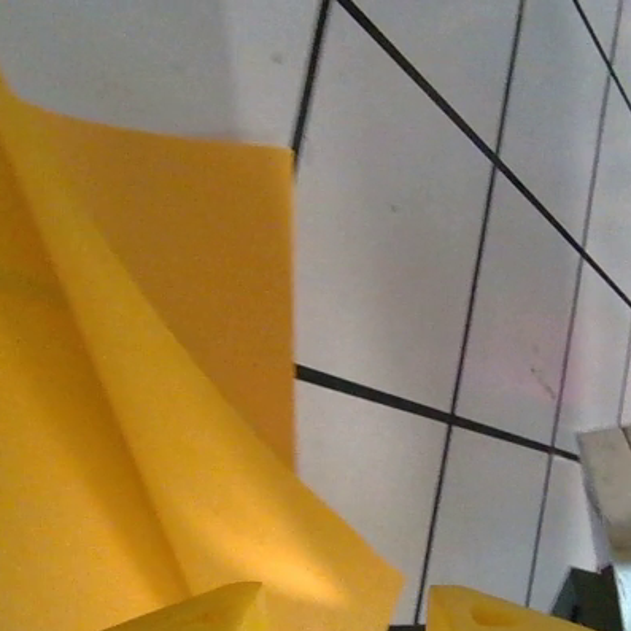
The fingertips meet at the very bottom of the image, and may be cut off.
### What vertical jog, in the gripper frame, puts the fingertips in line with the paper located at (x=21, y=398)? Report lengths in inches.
Up: 0.8 in.

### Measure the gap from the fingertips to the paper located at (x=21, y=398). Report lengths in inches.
Approximately 2.7 in.

